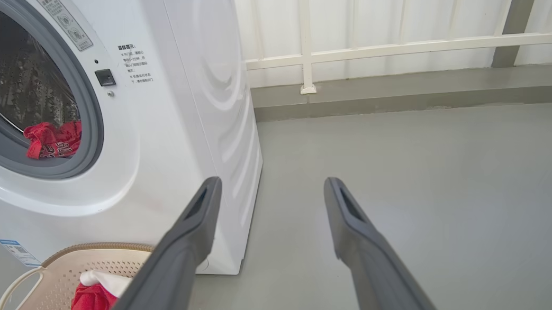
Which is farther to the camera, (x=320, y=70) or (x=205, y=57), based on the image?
(x=320, y=70)

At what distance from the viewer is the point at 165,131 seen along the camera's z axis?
0.36 meters

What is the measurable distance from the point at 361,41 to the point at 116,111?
3.741 feet

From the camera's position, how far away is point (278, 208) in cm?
76.5

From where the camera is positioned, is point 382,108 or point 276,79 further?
point 276,79

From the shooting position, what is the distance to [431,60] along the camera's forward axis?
51.37 inches

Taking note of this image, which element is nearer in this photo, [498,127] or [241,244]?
[241,244]

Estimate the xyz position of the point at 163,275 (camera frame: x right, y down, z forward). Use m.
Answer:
(-0.029, 0.031, 0.064)

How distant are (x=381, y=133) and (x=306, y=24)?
56.2cm

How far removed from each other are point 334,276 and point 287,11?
3.588ft

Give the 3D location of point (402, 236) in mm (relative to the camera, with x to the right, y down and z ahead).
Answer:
(305, 199, 634)

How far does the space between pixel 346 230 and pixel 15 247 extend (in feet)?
2.85

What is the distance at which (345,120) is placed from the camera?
1.17m

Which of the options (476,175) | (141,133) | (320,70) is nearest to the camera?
(141,133)

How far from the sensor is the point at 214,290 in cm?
56.9

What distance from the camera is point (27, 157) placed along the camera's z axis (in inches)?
18.75

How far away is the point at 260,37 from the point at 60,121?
956 mm

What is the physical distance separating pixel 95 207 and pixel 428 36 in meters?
1.37

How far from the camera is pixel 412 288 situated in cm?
6.3

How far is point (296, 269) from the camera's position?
23.41 inches

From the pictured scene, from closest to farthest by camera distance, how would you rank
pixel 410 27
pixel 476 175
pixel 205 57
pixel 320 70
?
pixel 205 57, pixel 476 175, pixel 410 27, pixel 320 70

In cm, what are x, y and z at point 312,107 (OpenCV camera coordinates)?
(16.3, -21.5, 120.3)

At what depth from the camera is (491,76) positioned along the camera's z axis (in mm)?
1177
